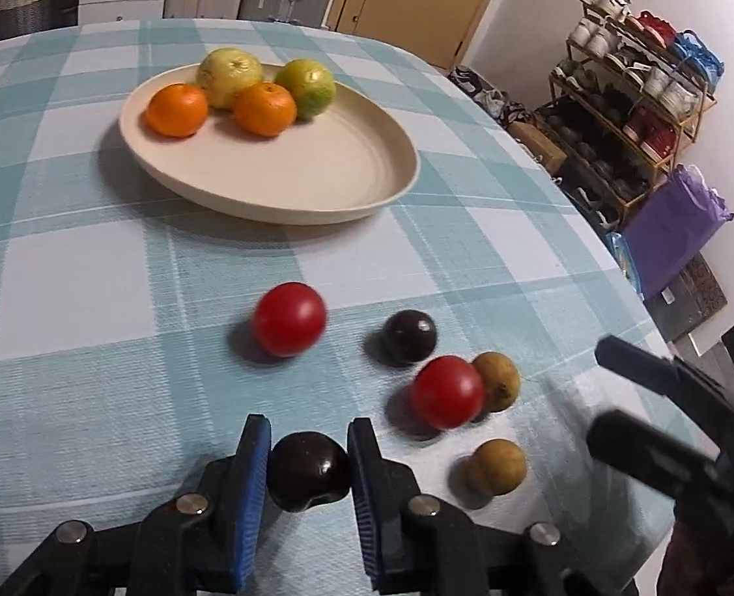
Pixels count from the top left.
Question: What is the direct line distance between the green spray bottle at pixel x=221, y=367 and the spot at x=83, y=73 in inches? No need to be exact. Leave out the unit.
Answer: not in frame

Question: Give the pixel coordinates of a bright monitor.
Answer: bright monitor not found

Question: At which pixel can you see a dark plum, and how far away, in inches?
Answer: x=308, y=472, 4 inches

Question: Point to the cream plate, then give the depth in inches.
Answer: x=359, y=177, 10 inches

